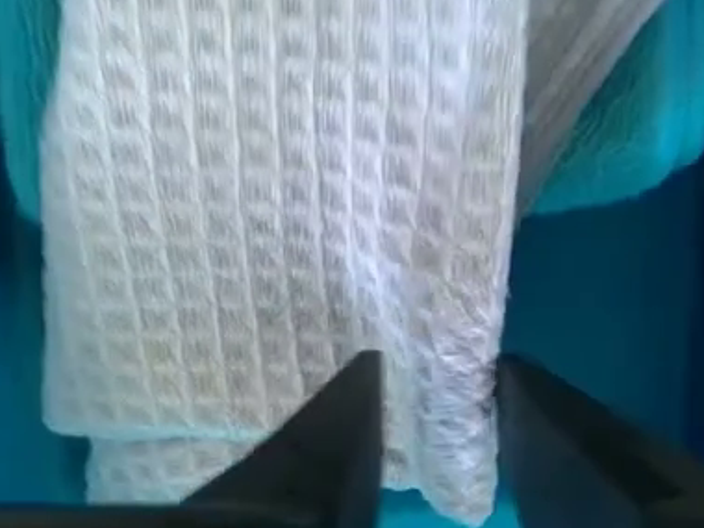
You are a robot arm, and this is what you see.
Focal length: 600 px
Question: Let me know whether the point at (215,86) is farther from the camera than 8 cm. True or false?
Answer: true

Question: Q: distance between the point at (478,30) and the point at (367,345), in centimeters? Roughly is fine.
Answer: 6 cm

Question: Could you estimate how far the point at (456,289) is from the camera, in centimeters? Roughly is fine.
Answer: 11 cm

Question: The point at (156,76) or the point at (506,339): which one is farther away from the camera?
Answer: the point at (506,339)

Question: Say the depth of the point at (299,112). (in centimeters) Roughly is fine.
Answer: 11 cm

